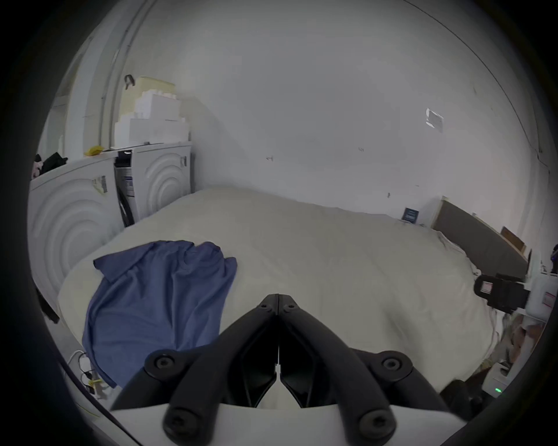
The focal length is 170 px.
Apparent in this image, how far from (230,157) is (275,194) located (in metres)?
0.452

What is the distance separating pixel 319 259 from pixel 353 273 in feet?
0.430

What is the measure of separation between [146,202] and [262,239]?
0.694 meters

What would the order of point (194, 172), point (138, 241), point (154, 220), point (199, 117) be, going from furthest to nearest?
point (194, 172), point (199, 117), point (154, 220), point (138, 241)

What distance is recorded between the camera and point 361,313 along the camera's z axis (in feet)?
1.205

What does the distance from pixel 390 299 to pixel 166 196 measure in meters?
1.250

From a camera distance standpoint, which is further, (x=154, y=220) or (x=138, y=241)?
(x=154, y=220)

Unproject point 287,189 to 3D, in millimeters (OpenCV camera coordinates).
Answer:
(61, -260, 1223)

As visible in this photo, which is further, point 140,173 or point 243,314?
point 140,173

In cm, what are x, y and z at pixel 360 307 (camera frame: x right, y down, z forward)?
(22.7, 23.3, 38.7)

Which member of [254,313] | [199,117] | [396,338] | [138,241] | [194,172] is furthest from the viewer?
[194,172]

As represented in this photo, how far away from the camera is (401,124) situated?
89.2cm

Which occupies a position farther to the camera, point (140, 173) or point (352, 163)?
point (352, 163)

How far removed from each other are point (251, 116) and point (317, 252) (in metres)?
1.036

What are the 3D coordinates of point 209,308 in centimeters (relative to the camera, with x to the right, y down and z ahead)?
(-15.6, 19.0, 31.6)

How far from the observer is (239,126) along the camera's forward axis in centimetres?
105.7

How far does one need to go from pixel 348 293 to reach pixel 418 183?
1301 millimetres

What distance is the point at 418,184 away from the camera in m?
1.065

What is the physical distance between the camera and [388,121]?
90.6 centimetres

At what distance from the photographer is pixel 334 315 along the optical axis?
0.360 metres

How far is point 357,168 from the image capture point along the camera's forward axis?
1.095 meters

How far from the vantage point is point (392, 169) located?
1.057 metres

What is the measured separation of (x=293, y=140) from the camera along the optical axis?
1.071m
